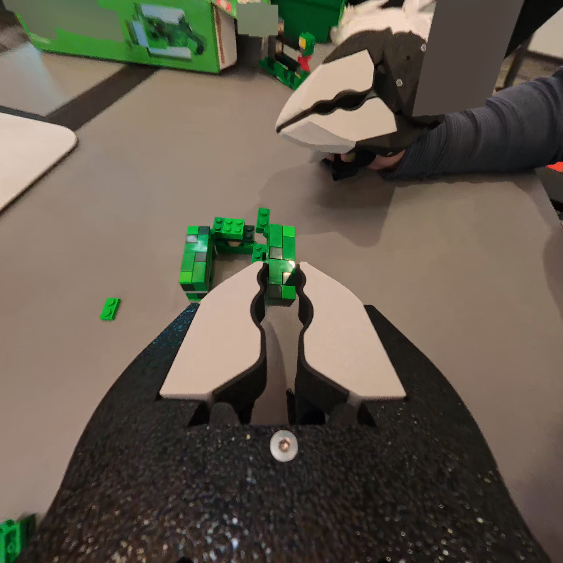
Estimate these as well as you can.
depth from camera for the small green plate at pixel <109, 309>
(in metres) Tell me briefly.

Estimated at 0.167 metres.

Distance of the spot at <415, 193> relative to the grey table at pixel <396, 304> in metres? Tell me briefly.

Best guess: 0.156 metres.

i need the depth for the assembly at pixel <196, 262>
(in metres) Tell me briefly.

Somewhere near 0.161 metres.

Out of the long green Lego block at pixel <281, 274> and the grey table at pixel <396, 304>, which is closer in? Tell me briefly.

Closer: the long green Lego block

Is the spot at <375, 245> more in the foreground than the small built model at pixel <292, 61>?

Yep

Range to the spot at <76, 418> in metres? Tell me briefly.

Depth: 0.137 metres.

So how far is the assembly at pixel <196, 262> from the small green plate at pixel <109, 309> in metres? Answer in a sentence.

I'd say 0.072 metres.

